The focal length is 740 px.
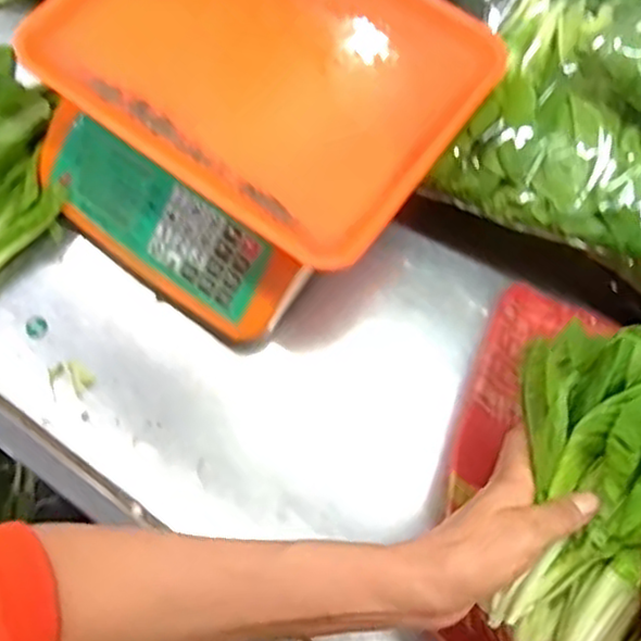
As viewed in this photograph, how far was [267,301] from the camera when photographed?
0.537 m

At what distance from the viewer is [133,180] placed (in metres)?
0.551

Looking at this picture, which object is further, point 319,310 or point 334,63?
point 319,310

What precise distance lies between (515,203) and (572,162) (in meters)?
0.046

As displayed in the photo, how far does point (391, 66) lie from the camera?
54.5cm

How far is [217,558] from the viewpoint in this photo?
0.383 m

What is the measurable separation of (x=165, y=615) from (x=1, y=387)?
10.18 inches

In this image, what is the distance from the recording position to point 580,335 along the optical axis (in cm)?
49.8

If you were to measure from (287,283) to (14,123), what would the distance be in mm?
258

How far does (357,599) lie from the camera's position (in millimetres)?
381

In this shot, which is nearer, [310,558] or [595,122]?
[310,558]

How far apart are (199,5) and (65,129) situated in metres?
0.139

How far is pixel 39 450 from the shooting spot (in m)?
0.539

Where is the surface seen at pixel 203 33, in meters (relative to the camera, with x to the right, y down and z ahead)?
(-0.087, -0.214, 0.534)

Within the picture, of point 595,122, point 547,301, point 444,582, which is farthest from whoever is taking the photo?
point 547,301

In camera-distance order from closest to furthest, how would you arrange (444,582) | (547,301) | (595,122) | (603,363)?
(444,582) < (603,363) < (595,122) < (547,301)

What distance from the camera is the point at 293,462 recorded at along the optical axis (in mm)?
561

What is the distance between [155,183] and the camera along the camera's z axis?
1.791 feet

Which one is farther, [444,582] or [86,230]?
[86,230]

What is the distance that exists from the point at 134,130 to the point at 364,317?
9.31 inches

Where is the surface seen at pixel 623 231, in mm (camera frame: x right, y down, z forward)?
(204, -60, 507)

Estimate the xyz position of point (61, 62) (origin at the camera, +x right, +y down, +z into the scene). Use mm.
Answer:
(-184, -183, 506)

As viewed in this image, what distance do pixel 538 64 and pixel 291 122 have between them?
0.192 meters
